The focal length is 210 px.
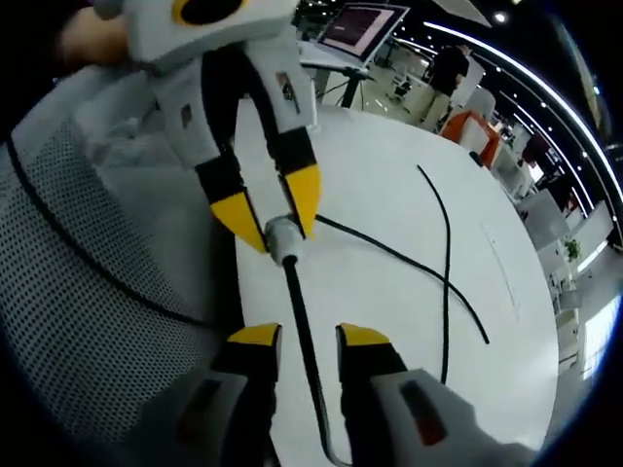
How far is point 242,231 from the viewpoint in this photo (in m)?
0.116

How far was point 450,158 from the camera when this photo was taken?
23.09 inches

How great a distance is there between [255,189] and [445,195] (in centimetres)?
42.8

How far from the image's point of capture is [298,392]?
15.9 centimetres

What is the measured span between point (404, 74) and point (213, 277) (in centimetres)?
477.3

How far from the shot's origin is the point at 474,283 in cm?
29.0

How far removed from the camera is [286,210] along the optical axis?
0.899 ft

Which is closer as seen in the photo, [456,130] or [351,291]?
[351,291]

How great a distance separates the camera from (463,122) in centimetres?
146.4

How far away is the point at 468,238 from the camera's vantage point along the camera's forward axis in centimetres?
35.3

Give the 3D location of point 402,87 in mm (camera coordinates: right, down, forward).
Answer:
(1837, -3021, 3051)

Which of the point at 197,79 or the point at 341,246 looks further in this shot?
the point at 341,246

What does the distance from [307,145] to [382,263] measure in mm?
207

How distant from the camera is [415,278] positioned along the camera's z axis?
264 mm

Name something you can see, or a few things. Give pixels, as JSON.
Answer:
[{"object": "black cable", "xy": [295, 292]}]

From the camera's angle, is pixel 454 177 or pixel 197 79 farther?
pixel 454 177

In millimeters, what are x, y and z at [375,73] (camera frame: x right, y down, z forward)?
(1364, -3500, 3236)

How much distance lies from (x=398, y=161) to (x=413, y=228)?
0.204 m
